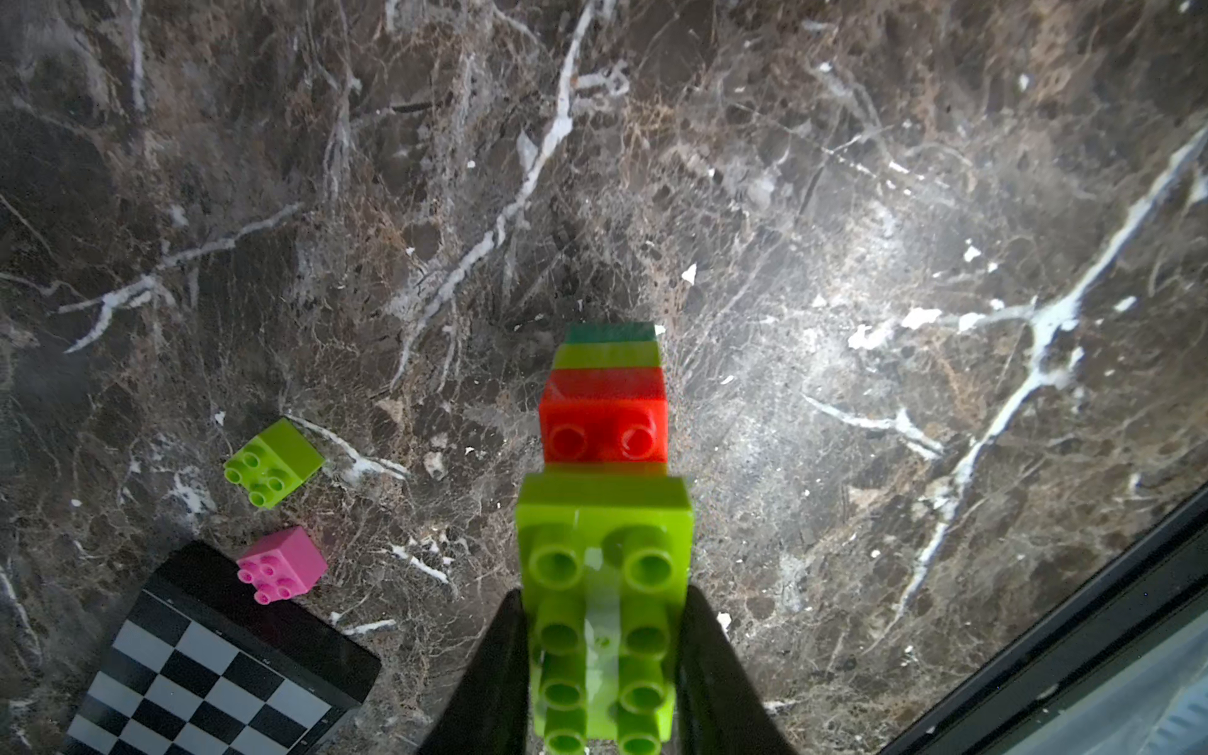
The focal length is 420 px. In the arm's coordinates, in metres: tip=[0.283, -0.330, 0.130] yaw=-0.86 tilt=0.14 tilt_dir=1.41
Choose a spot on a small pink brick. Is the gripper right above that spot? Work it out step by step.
Small pink brick: at (282, 564)
Where the gripper would land: (594, 605)
Error right in the image ≈ -0.187 m
Error up in the image ≈ -0.104 m (measured parallel to the ground, though from here the point appears above the landing spot)
Image right, in the arm's axes = (cos(yaw), sin(yaw)) = (cos(-0.86), sin(-0.86)) = (0.652, -0.758)
Image up, in the arm's axes = (-sin(yaw), cos(yaw)) = (0.758, 0.652)
Move = error right × image right + error up × image up = -0.187 × (0.652, -0.758) + (-0.104) × (0.758, 0.652) = (-0.201, 0.074) m
Target = tip + move = (0.283, -0.330) + (-0.201, 0.074) = (0.082, -0.256) m
Distance to move = √((-0.201)² + 0.074²) = 0.214 m
Lined up (within 0.02 m)? 0.214 ≥ 0.02, so no
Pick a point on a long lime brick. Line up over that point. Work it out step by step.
Long lime brick: at (604, 523)
Where the gripper would land: (594, 605)
Error right in the image ≈ 0.003 m
Error up in the image ≈ 0.031 m
Image right, in the arm's axes = (cos(yaw), sin(yaw)) = (cos(-0.86), sin(-0.86)) = (0.652, -0.758)
Image up, in the arm's axes = (-sin(yaw), cos(yaw)) = (0.758, 0.652)
Move = error right × image right + error up × image up = 0.003 × (0.652, -0.758) + 0.031 × (0.758, 0.652) = (0.025, 0.018) m
Target = tip + move = (0.283, -0.330) + (0.025, 0.018) = (0.308, -0.312) m
Distance to move = √(0.025² + 0.018²) = 0.031 m
Lined up before moving (within 0.02 m)? 0.031 ≥ 0.02, so no
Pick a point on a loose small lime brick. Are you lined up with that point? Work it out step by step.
Loose small lime brick: at (274, 462)
Where the gripper would land: (594, 605)
Error right in the image ≈ -0.173 m
Error up in the image ≈ -0.038 m (measured parallel to the ground, though from here the point appears above the landing spot)
Image right, in the arm's axes = (cos(yaw), sin(yaw)) = (cos(-0.86), sin(-0.86)) = (0.652, -0.758)
Image up, in the arm's axes = (-sin(yaw), cos(yaw)) = (0.758, 0.652)
Move = error right × image right + error up × image up = -0.173 × (0.652, -0.758) + (-0.038) × (0.758, 0.652) = (-0.142, 0.106) m
Target = tip + move = (0.283, -0.330) + (-0.142, 0.106) = (0.141, -0.224) m
Distance to move = √((-0.142)² + 0.106²) = 0.177 m
Lined up (within 0.02 m)? 0.177 ≥ 0.02, so no
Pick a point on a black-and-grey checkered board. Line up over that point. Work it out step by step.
Black-and-grey checkered board: at (195, 681)
Where the gripper would land: (594, 605)
Error right in the image ≈ -0.265 m
Error up in the image ≈ -0.193 m
Image right, in the arm's axes = (cos(yaw), sin(yaw)) = (cos(-0.86), sin(-0.86)) = (0.652, -0.758)
Image up, in the arm's axes = (-sin(yaw), cos(yaw)) = (0.758, 0.652)
Move = error right × image right + error up × image up = -0.265 × (0.652, -0.758) + (-0.193) × (0.758, 0.652) = (-0.319, 0.075) m
Target = tip + move = (0.283, -0.330) + (-0.319, 0.075) = (-0.036, -0.255) m
Distance to move = √((-0.319)² + 0.075²) = 0.328 m
Lined up before moving (within 0.02 m)? 0.328 ≥ 0.02, so no
